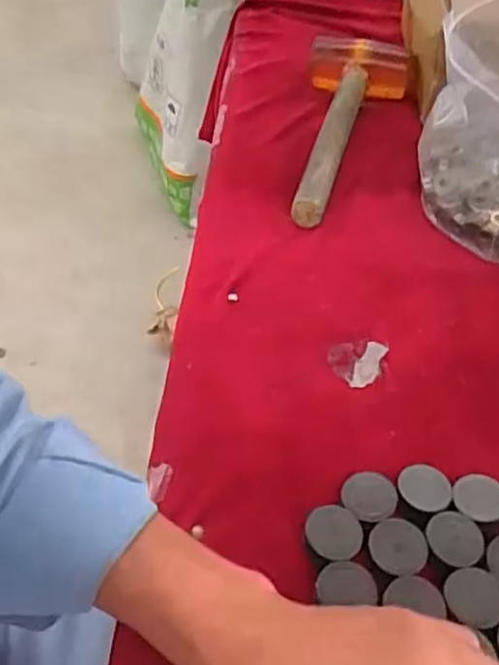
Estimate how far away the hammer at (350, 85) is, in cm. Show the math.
Opposite edges: (339, 37), (314, 228)
True span across the line of sight ≈ 19.0 cm
Apparent span = √((339 - 314)² + (228 - 37)²) = 193 px
Focal length ≈ 680 px
Distance from the camera = focal length · true span / apparent span = 680 · 19.0 / 193 = 66.9 cm
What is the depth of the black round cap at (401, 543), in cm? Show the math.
Opposite edges: (367, 546), (428, 546)
True span across the line of sight ≈ 3.5 cm
Apparent span = 428 - 367 = 61 px
Distance from the camera = focal length · true span / apparent span = 680 · 3.5 / 61 = 39.0 cm
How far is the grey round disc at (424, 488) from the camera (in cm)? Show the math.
Opposite edges: (397, 488), (452, 488)
True span across the line of sight ≈ 3.4 cm
Apparent span = 452 - 397 = 55 px
Distance from the camera = focal length · true span / apparent span = 680 · 3.4 / 55 = 42.0 cm
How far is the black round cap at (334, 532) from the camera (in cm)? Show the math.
Opposite edges: (304, 533), (363, 533)
True span across the line of sight ≈ 3.4 cm
Apparent span = 363 - 304 = 59 px
Distance from the camera = focal length · true span / apparent span = 680 · 3.4 / 59 = 39.2 cm
